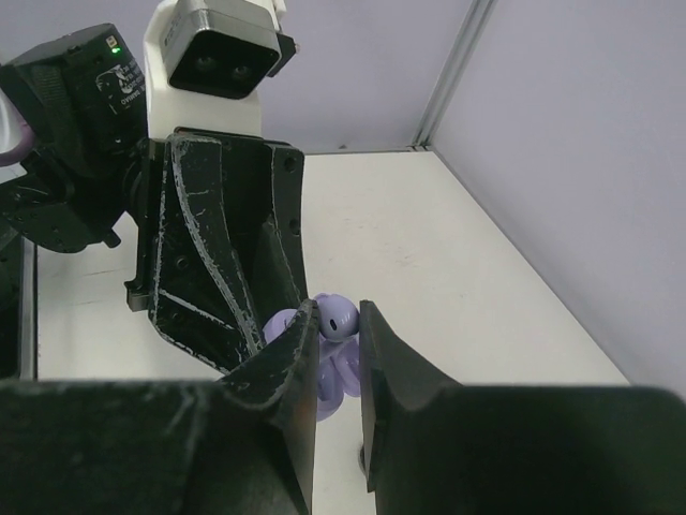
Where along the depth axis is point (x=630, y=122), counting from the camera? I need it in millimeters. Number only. 563
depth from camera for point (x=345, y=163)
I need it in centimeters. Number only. 76.9
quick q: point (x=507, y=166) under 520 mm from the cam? no
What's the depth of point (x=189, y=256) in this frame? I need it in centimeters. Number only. 20.3
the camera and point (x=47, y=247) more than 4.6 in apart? yes
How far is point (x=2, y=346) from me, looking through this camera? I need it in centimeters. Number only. 39.6
